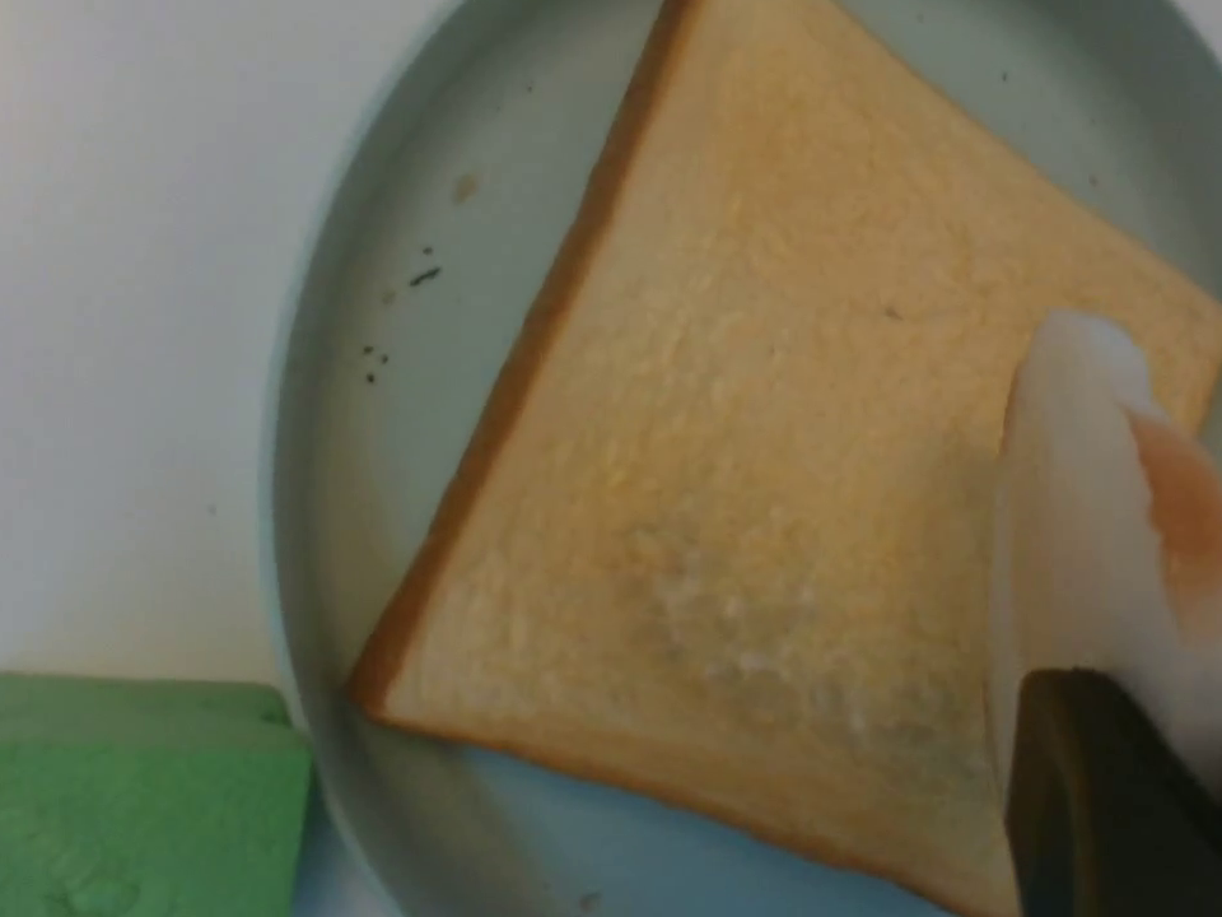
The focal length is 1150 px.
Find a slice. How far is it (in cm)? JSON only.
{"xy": [680, 622], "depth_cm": 15.7}
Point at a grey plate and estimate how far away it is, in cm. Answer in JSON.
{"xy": [1087, 78], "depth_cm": 21.4}
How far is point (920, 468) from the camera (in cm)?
17.1
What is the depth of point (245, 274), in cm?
16.0
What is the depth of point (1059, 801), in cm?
9.1
